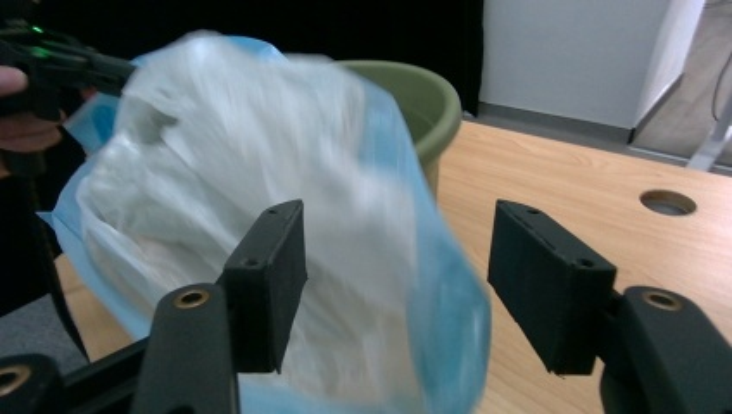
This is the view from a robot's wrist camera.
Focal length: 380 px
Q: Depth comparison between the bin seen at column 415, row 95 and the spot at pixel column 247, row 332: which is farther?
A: the bin seen at column 415, row 95
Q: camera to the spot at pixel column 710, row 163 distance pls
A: about 138.5 centimeters
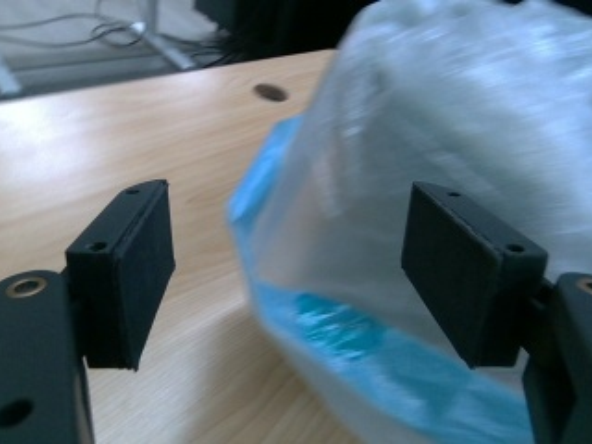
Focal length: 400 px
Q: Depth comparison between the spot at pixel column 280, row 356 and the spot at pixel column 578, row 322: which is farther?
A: the spot at pixel column 280, row 356
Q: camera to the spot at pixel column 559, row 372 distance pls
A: about 7.1 centimeters
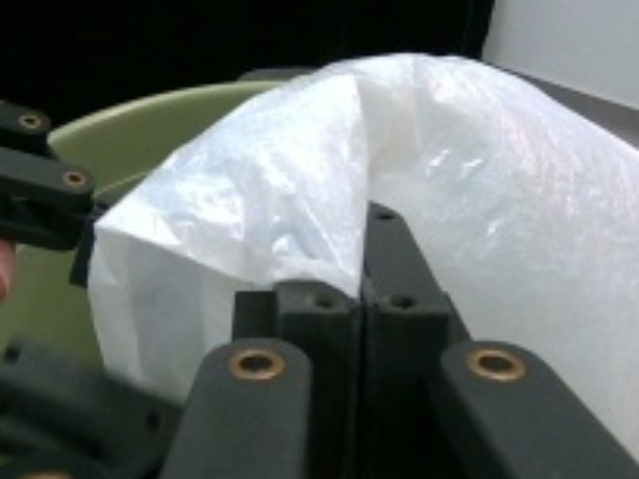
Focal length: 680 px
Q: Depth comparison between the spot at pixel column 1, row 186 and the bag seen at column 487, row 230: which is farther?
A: the spot at pixel column 1, row 186
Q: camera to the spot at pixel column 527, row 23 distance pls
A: about 190.6 centimeters
